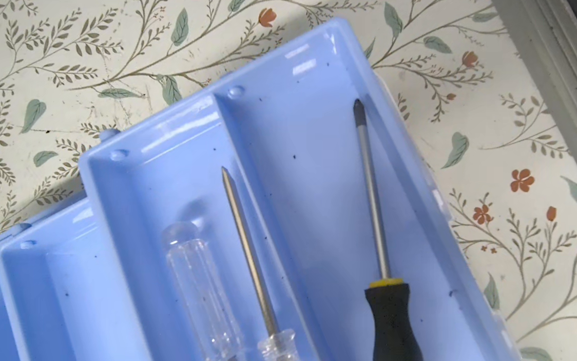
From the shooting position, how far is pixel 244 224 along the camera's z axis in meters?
0.167

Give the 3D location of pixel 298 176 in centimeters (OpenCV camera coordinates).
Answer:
(0.6, -0.1, 17.5)

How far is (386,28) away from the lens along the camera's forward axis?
10.92 inches

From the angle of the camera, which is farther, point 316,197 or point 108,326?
point 108,326

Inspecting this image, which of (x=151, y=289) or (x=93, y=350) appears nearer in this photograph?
(x=151, y=289)

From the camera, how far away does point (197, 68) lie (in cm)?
31.3

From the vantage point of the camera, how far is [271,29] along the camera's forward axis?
30.3 cm

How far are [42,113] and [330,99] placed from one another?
0.289 meters

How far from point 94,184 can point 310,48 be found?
0.110m

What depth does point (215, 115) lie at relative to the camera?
0.176 m

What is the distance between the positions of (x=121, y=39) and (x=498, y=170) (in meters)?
0.328

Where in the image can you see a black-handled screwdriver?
(395, 346)

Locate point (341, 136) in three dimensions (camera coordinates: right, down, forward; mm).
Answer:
(27, -20, 171)

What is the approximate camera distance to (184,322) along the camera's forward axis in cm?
16.9

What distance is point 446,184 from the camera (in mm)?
241

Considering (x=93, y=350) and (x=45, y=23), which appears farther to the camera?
(x=45, y=23)

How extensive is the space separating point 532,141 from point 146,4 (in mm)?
335

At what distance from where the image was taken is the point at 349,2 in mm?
290
